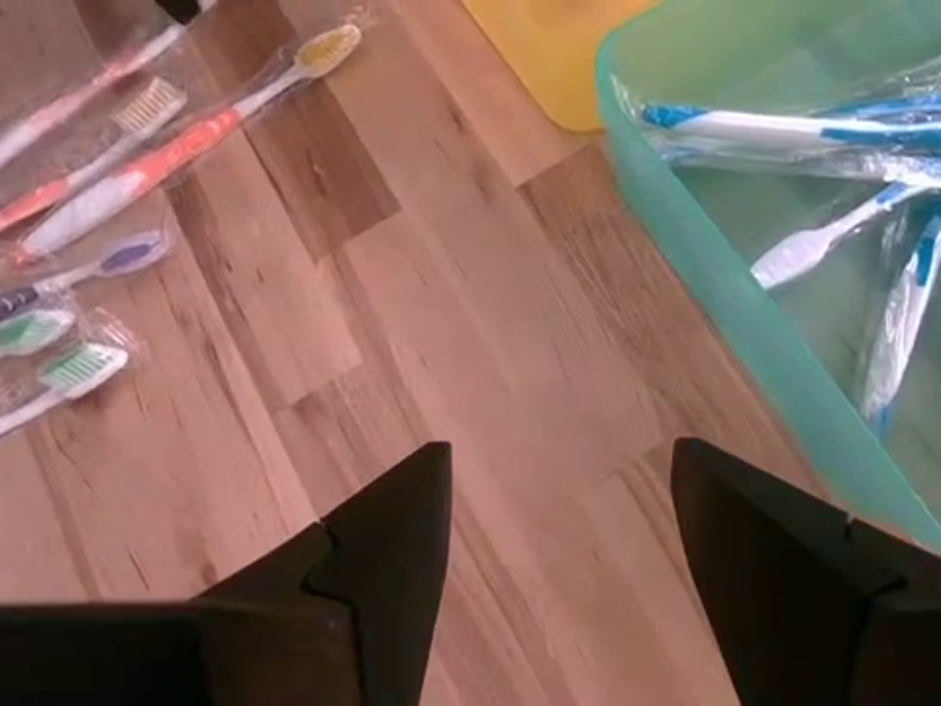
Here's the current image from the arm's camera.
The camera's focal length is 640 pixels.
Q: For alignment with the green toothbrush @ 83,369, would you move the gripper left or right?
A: Left.
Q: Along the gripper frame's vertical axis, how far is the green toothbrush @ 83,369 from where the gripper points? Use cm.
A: 4.0 cm down.
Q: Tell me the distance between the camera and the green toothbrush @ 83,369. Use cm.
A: Approximately 25.3 cm.
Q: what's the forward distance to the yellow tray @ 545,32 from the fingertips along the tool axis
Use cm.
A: Approximately 21.3 cm.
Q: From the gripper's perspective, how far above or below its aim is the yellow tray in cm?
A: 8.9 cm up.
